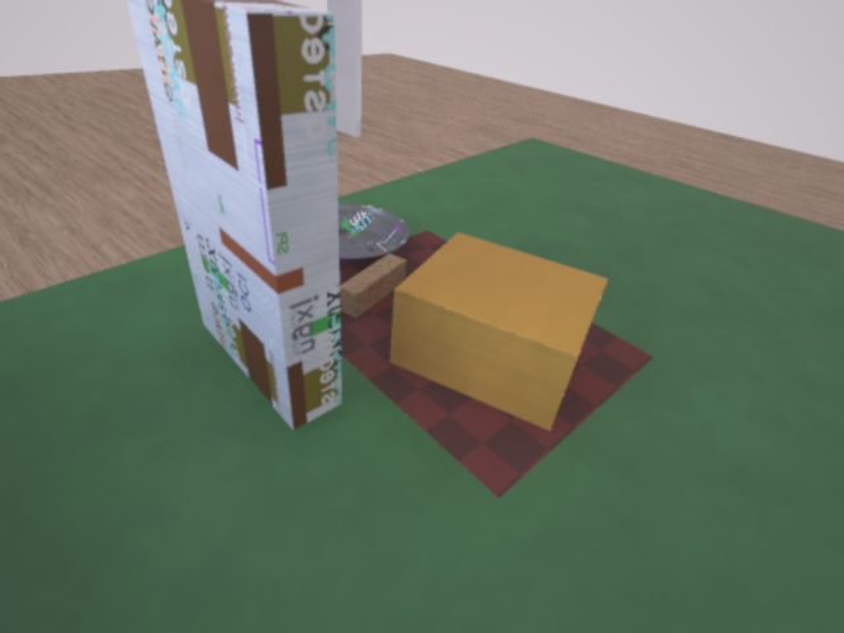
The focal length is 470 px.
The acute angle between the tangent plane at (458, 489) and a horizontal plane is 0 deg.
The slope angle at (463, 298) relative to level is 0 deg.
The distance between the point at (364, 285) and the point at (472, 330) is 13.5 cm.
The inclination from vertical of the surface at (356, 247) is 90 deg.
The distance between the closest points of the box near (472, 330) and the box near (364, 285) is 4.9 cm.
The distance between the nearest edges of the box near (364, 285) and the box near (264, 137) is 6.3 cm.
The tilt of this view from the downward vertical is 54 deg.
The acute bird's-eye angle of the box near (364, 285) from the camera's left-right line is 58 deg.
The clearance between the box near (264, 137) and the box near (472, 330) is 5.6 cm.
